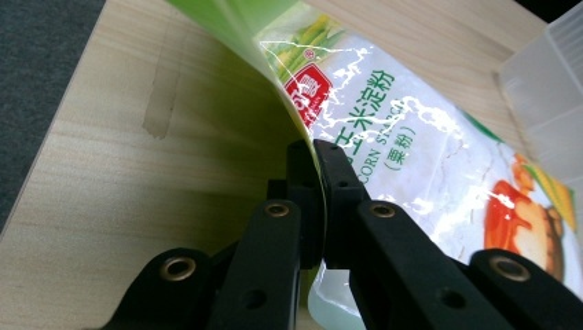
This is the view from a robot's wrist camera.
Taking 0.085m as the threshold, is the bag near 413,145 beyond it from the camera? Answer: Yes.
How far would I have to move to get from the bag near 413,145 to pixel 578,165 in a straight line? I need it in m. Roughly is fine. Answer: 0.20m.
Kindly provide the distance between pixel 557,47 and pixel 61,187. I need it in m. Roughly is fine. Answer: 0.34m.
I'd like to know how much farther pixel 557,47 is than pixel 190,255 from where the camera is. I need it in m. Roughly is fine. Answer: 0.18m.
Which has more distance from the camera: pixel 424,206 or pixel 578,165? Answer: Pixel 578,165.
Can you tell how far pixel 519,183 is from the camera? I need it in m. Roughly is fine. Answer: 0.12m.
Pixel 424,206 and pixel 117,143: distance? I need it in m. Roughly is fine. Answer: 0.12m.
